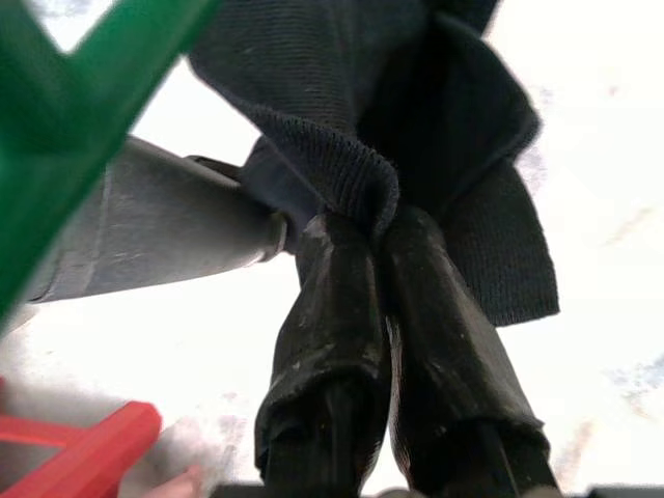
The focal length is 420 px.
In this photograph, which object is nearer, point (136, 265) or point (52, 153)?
point (52, 153)

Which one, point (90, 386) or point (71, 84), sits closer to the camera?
point (71, 84)

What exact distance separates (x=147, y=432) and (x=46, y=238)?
71.0 centimetres

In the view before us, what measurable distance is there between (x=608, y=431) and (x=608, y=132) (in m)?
0.47

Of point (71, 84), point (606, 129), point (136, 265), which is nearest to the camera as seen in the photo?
point (71, 84)

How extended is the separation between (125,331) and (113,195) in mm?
652

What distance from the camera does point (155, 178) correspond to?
17.9cm

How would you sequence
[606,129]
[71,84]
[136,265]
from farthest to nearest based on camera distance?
[606,129] → [136,265] → [71,84]

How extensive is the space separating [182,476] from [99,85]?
745 millimetres

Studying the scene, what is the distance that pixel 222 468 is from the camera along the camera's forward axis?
27.44 inches

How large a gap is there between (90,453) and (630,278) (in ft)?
2.73

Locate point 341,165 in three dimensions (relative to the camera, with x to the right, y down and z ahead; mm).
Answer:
(2, -15, 78)

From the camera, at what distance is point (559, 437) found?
665 millimetres

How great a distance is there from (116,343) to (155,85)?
74.3 cm

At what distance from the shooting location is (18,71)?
69mm

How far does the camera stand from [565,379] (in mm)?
663

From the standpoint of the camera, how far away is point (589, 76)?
65.0 centimetres

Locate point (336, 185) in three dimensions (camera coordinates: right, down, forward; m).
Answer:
(0.001, -0.011, 0.080)

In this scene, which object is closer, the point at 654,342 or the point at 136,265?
the point at 136,265

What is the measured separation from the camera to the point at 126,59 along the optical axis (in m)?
0.09

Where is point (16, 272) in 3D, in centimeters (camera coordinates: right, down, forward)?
(-6.2, 0.5, 8.2)

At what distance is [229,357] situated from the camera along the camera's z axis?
0.69 metres

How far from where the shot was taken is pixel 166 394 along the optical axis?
71.0cm
